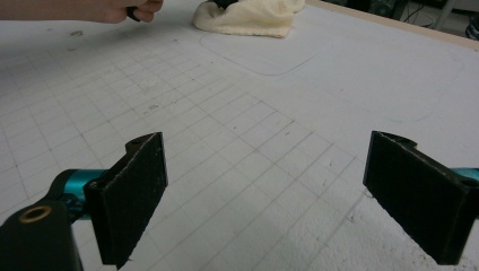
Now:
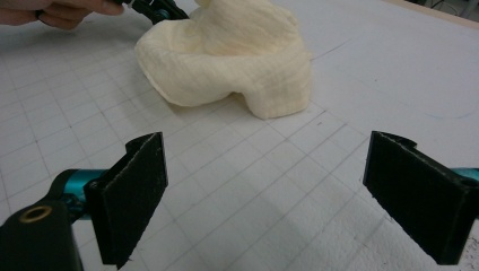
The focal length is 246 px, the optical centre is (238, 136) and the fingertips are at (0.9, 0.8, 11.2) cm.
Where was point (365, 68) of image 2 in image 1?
[332, 79]
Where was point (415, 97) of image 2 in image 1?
[377, 104]
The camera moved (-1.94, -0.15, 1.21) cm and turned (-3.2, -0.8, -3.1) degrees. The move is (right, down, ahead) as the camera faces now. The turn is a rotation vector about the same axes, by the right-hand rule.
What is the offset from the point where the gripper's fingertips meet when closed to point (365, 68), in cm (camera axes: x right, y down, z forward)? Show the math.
In image 1: (332, 79)
Lens distortion: small
Without the rotation = (332, 79) rotated by (3.2, 0.8, 3.1) degrees = (341, 69)
Shift in x = 341 − 365 = -24 px
Pixels from centre = 341 − 238 = 103 px
Depth = (focal length × move right − pixels from centre × move ahead) / shift = (246 × (-1.94) − 103 × 1.21) / (-24) = (-477.24 − 124.63) / (-24) = -601.87 / (-24) = 25.1 cm
Right of the camera ≈ 13.1 cm
Down from the camera ≈ -7.0 cm
Offset = (right, down, depth) − fingertips = (13.1, -7.0, 25.1) − (0.9, 0.8, 11.2) = (12.2, -7.8, 13.9) cm
Would closing now pinch that exact spot? no
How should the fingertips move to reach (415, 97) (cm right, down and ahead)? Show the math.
In image 1: (377, 104)
Lens distortion: small
Without the rotation = (377, 104) rotated by (3.2, 0.8, 3.1) degrees = (385, 97)
Shift in x = 385 − 415 = -30 px
Pixels from centre = 385 − 238 = 147 px
Depth = (focal length × move right − pixels from centre × move ahead) / shift = (246 × (-1.94) − 147 × 1.21) / (-30) = (-477.24 − 177.87) / (-30) = -655.11 / (-30) = 21.8 cm
Right of the camera = (x − centre x) × depth / focal length = (415 − 238) × 21.8 / 246 = 15.7 cm
Down from the camera = (y − centre y) × depth / focal length = (97 − 136) × 21.8 / 246 = -3.5 cm
Offset = (right, down, depth) − fingertips = (15.7, -3.5, 21.8) − (0.9, 0.8, 11.2) = (14.8, -4.3, 10.6) cm
Would closing now pinch that exact spot? no
